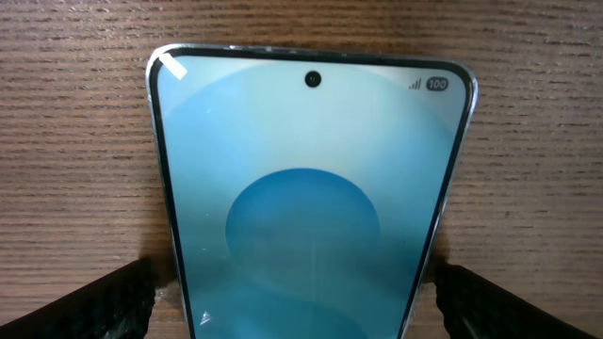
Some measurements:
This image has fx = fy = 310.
Input: Which is further into the scene, the point at (354, 298) or the point at (456, 62)? Tell me briefly.
Output: The point at (354, 298) is deeper.
Input: I want to know how far the point at (219, 74) is from the camera. Report lengths in metres. A rough figure will do. Tell me briefly.
Output: The camera is 0.07 m from the point at (219, 74).
Input: What is the depth value of the point at (22, 197)? Report lengths in metres. A rough figure will do. Tell me briefly.
Output: 0.08 m or so.
Input: i need the depth for the point at (16, 104)
Report lengths in metres. A rough figure will do. Tell me briefly.
Output: Somewhere near 0.07 m.
Input: Distance from camera to the point at (394, 61): does it exceed 0.13 m? Yes or no?
Output: No.
Input: Could you work out the distance between the point at (354, 298) and the point at (219, 74)? Report lengths in metres. A rough figure will do. Tell me briefly.
Output: Best guess: 0.07 m.
